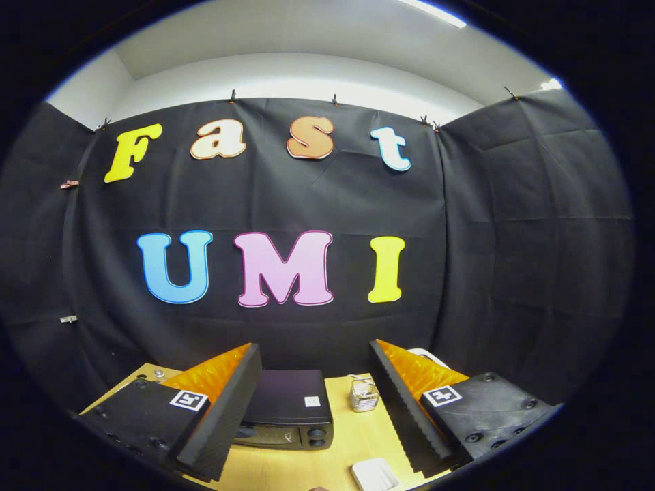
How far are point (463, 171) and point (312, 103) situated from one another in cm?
80.2

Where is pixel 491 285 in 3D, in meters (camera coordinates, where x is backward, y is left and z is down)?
(-0.765, -0.719, 0.186)

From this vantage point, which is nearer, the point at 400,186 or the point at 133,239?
the point at 133,239

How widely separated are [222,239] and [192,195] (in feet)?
0.754

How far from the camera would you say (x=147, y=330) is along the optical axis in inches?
24.34

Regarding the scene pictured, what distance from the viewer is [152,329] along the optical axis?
62.7 centimetres

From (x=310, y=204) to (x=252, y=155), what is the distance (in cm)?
31.3

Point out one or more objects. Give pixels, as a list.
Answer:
- dark toaster oven (286, 410)
- desk (344, 457)
- light wooden table (303, 468)
- small clear container (364, 395)

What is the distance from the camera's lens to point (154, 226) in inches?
26.03

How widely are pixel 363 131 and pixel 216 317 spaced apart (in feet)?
3.508

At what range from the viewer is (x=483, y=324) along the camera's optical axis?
0.759 m

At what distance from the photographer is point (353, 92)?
902mm

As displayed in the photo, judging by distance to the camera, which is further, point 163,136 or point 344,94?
point 344,94

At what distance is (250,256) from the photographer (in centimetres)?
73.9

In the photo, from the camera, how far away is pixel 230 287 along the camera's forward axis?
0.727 m

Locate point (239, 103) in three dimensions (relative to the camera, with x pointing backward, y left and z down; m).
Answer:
(-0.740, 0.371, -0.729)

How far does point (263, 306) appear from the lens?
751 millimetres
